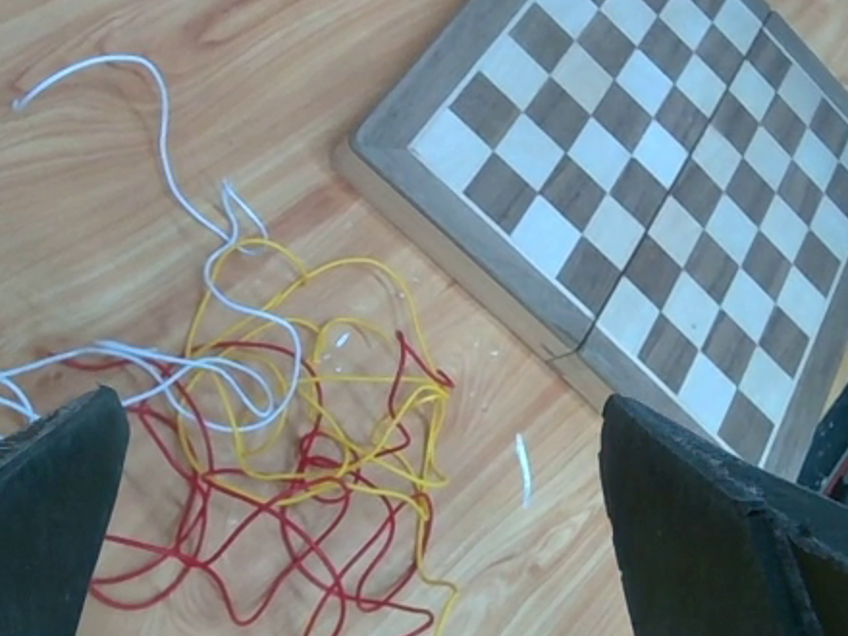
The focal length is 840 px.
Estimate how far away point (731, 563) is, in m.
0.10
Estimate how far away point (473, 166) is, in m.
0.39
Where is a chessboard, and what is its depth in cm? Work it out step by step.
Location: (619, 153)
Opposite edges: (468, 3), (843, 346)
Apparent size = sqrt((843 - 468)^2 + (346 - 3)^2) = 508 px
Real size ≈ 28.4 cm
Distance from the camera = focal length * real size / apparent size = 840 * 28.4 / 508 = 47.0 cm
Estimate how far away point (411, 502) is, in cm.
36.2
